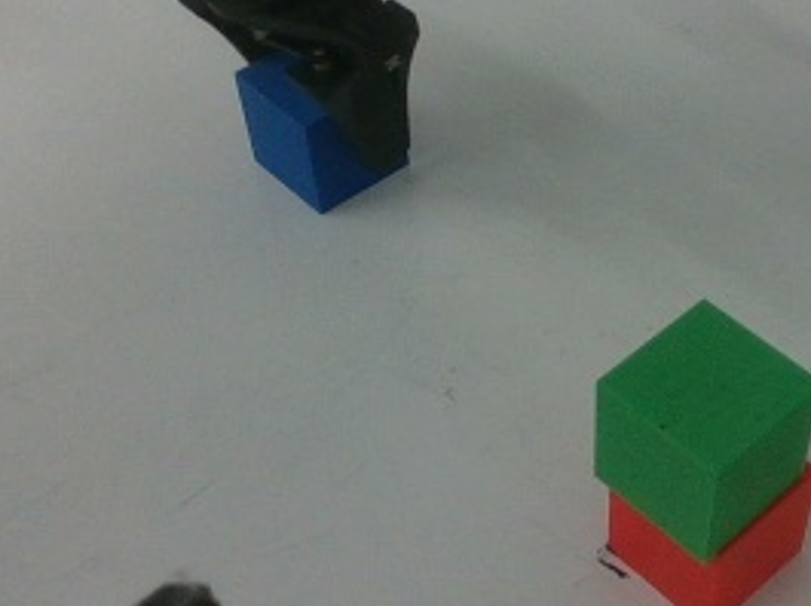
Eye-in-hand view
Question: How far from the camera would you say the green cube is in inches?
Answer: approx. 16.4 inches

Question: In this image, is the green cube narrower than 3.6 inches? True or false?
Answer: true

